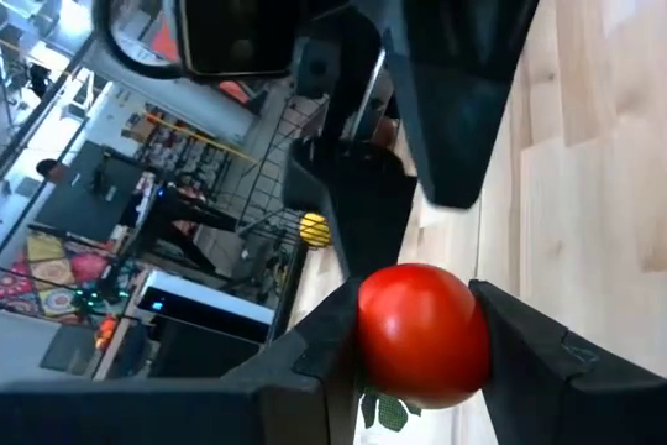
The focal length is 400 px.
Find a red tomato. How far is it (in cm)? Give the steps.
Pixel: (423, 328)
Opposite edges: (423, 265), (423, 407)
Apparent size = 407 - 265 = 142 px
Physical size ≈ 3.0 cm
Distance from the camera = focal length · physical size / apparent size = 400 · 3.0 / 142 = 8.5 cm
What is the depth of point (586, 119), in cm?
33.6
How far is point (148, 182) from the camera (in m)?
2.972
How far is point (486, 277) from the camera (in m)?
0.351
